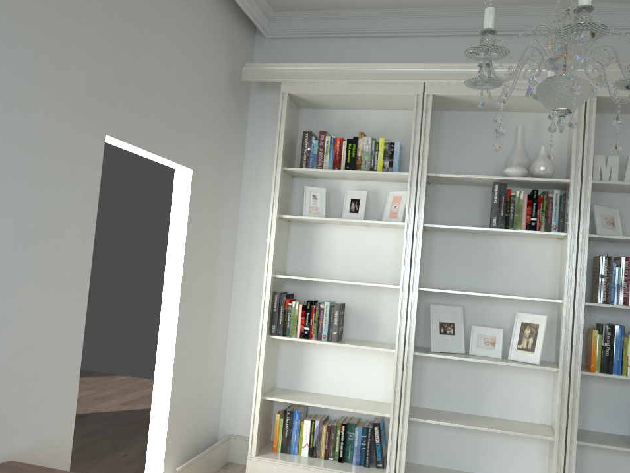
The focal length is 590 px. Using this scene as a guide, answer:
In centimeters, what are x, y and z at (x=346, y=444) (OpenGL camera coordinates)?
(21, -138, -387)

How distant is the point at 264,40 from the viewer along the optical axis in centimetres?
445

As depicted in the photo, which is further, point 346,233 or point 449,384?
point 346,233

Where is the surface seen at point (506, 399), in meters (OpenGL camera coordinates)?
(1.27, -1.07, -3.84)

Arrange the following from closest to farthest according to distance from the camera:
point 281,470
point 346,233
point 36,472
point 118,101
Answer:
point 36,472
point 118,101
point 281,470
point 346,233

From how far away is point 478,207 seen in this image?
13.0 ft

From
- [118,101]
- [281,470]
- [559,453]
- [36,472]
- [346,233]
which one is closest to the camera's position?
[36,472]

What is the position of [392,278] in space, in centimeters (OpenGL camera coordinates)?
(55, -29, -409)

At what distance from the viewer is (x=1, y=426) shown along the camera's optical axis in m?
2.26

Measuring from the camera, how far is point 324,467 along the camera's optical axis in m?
3.74

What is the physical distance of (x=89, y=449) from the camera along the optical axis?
4.31 metres

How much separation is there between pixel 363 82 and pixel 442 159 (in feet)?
2.53

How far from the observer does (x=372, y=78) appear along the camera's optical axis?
150 inches

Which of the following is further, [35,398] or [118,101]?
[118,101]

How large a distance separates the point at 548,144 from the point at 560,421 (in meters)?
1.77

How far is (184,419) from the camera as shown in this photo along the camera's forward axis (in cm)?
375

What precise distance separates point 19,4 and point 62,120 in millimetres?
465

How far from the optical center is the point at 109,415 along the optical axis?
525 centimetres

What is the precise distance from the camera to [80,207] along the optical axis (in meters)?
2.62

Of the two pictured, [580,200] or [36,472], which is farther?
[580,200]

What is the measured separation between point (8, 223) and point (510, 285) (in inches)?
118

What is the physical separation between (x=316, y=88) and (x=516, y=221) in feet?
5.14

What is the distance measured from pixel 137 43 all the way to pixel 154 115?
1.24ft
